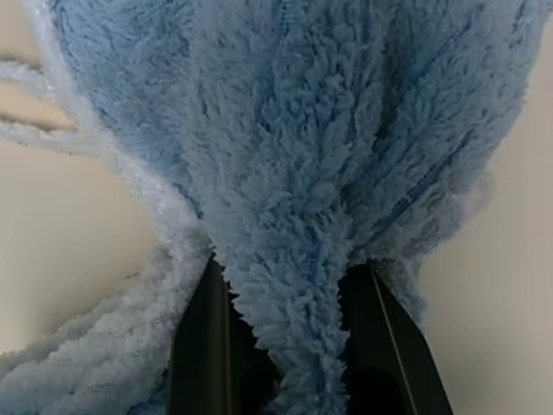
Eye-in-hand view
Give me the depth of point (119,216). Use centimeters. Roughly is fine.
Relative to the camera, point (119,216) sits at a depth of 16 centimeters.
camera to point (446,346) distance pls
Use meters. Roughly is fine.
Seen from the camera, point (446,346) lies at a depth of 0.17 meters.
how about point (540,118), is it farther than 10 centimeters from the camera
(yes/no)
yes
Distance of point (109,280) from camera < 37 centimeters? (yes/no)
yes
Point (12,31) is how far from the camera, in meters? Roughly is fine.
From where the picture was taken, point (12,31) is about 0.15 meters away.
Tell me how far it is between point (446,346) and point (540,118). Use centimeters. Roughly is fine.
Point (446,346) and point (540,118) sit about 7 centimeters from each other.
